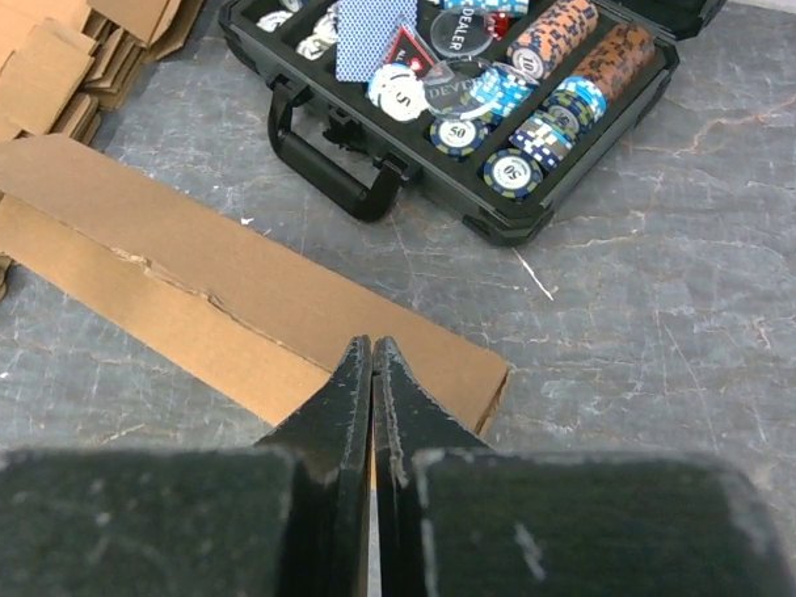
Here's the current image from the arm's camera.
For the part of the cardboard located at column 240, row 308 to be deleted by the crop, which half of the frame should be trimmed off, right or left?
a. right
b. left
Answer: b
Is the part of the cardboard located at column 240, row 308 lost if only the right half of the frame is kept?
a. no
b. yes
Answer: b
